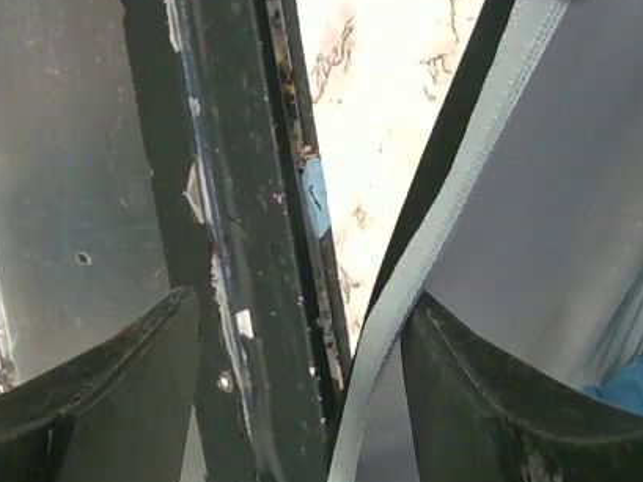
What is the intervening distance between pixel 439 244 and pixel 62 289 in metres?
0.498

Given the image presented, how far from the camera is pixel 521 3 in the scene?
0.091 meters

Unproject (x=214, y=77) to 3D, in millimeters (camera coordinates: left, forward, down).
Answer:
(57, 329, -88)

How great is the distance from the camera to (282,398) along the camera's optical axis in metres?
0.336

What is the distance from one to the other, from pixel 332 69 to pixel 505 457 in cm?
22.4

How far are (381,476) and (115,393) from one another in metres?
0.097

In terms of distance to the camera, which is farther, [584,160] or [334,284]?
[334,284]

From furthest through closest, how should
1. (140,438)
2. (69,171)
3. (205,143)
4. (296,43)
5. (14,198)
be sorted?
(14,198), (69,171), (205,143), (296,43), (140,438)

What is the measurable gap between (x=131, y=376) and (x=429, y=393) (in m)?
0.048

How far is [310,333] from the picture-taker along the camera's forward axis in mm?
313

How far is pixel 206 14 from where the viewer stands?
1.056ft

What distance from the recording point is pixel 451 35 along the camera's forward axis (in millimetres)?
218

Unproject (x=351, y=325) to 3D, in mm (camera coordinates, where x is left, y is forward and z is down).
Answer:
(-14, 286, 39)

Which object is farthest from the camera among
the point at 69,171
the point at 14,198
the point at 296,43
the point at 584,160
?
the point at 14,198

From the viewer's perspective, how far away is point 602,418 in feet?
0.234

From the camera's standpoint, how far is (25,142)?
545 millimetres

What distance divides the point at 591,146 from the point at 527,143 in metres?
0.019

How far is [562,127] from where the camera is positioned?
0.503ft

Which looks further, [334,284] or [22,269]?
[22,269]

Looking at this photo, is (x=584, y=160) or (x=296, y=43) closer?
(x=584, y=160)

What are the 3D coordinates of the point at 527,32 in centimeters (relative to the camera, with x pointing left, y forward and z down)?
(-3.1, 9.1, -3.1)

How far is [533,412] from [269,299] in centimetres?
26.0

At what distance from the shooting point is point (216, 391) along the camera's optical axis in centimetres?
37.8
